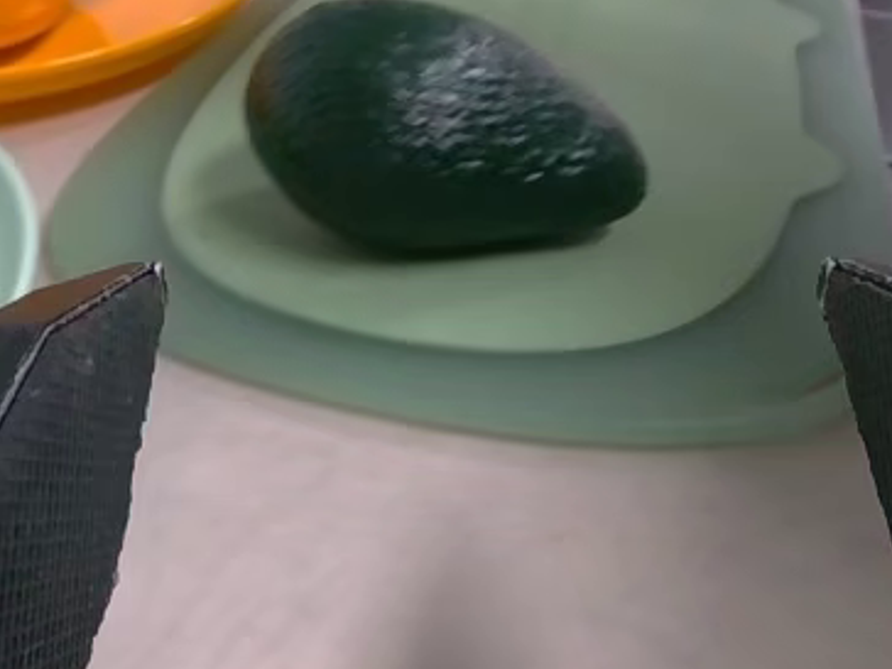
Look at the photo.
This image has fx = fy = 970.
The avocado width? No need to be exact. Looks like 6 centimetres.
How long is the avocado? No need to be exact. 8 centimetres end to end.
